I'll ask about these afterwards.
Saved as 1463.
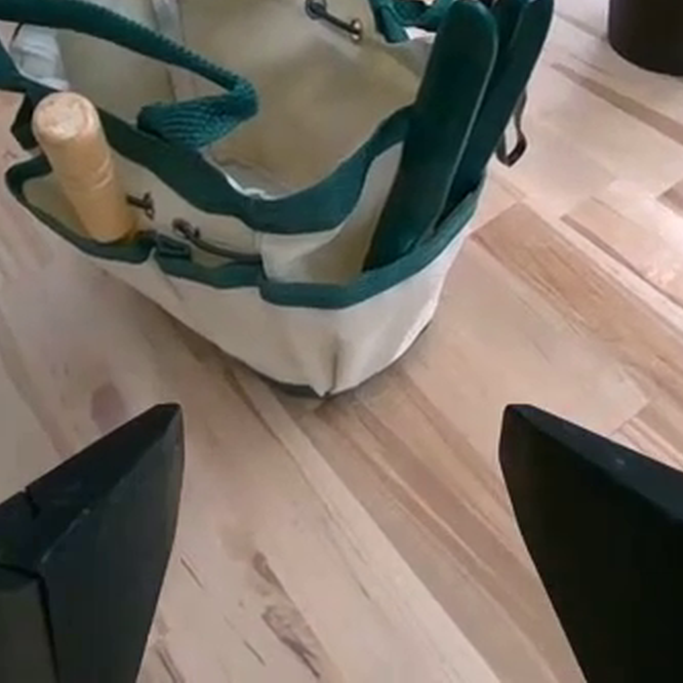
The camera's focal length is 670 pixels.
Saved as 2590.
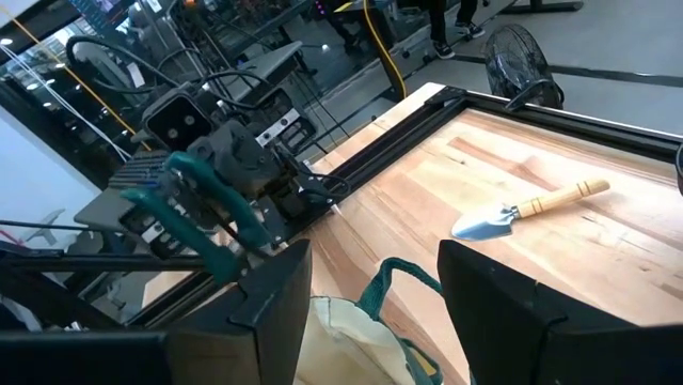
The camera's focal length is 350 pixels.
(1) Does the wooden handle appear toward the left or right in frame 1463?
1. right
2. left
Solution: 2
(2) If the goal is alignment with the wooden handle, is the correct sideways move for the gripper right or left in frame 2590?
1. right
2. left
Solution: 1
